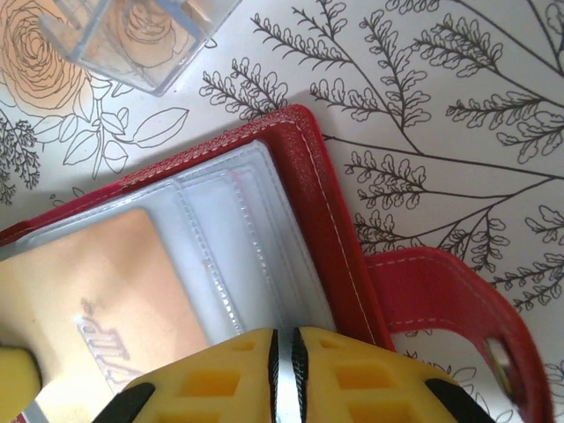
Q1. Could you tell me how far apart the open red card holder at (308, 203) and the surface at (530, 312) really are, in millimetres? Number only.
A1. 57

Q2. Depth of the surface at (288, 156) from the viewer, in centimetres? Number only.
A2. 8.3

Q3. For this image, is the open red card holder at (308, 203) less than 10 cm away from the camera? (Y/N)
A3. Y

